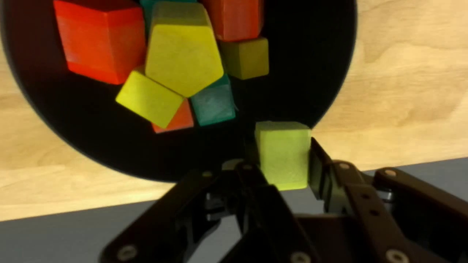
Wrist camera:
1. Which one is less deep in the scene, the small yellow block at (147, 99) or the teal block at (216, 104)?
the small yellow block
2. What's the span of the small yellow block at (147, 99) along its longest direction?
about 1.1 inches
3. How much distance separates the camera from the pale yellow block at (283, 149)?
about 6.0 inches
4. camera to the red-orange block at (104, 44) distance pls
about 5.4 inches
